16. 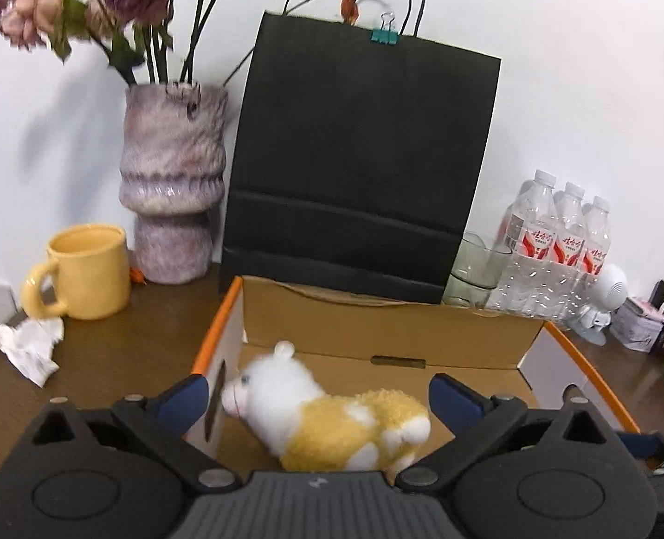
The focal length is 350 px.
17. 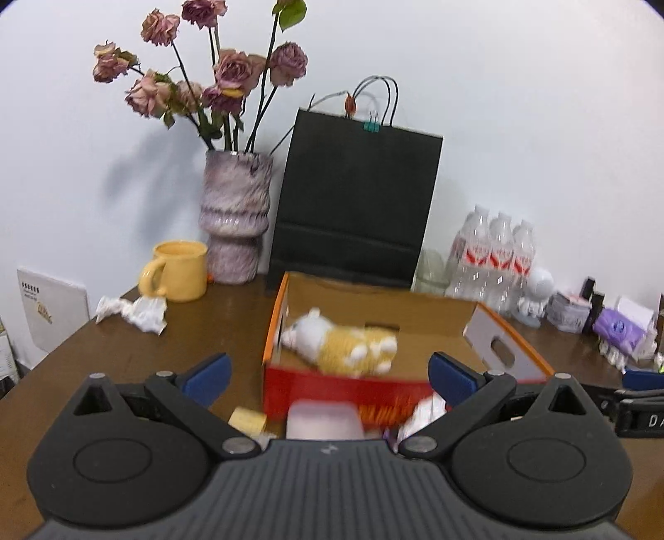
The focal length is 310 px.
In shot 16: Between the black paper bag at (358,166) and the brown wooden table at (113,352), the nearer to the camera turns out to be the brown wooden table.
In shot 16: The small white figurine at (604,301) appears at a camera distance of 45 centimetres.
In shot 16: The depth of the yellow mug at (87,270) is 28 centimetres.
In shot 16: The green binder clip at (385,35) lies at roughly 30 centimetres from the camera.
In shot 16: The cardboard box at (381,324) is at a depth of 32 centimetres.
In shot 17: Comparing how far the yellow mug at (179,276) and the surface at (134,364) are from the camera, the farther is the yellow mug at (179,276).
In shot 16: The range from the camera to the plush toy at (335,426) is 18 centimetres.
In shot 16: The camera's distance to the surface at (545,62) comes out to 37 centimetres.
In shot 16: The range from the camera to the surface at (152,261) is 39 centimetres.
